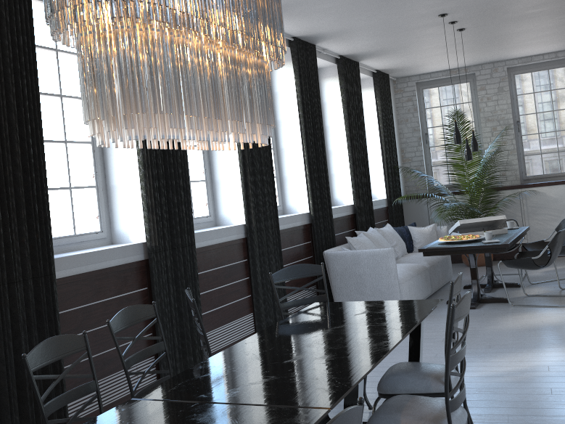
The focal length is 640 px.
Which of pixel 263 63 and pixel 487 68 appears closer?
pixel 263 63

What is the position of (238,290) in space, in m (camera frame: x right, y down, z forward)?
(-0.41, 0.73, 6.12)

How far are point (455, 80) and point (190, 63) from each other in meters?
9.78

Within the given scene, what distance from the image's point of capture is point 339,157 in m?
9.13

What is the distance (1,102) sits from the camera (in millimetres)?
3719

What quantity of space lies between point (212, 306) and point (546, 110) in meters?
7.56

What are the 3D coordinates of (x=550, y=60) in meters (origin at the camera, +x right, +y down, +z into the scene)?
(4.47, -2.52, 10.61)

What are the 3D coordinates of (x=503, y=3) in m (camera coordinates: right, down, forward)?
(2.47, -2.32, 7.09)

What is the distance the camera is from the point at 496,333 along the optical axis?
5903 millimetres

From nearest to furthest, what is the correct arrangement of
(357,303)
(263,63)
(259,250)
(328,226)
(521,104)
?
1. (263,63)
2. (357,303)
3. (259,250)
4. (328,226)
5. (521,104)

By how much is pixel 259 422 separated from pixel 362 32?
6.27 metres

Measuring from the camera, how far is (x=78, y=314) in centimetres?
428

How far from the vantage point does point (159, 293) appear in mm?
4962

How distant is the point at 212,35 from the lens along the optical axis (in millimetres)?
2260

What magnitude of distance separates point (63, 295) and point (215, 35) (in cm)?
245

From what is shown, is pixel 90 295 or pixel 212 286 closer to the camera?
pixel 90 295

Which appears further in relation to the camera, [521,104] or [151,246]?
[521,104]

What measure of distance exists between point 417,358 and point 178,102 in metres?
2.30

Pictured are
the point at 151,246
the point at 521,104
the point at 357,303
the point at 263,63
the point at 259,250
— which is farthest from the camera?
the point at 521,104

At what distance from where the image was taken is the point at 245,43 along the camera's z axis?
2499mm

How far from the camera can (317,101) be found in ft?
26.3

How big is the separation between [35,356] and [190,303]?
119 centimetres

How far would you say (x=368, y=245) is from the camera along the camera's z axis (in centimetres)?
783
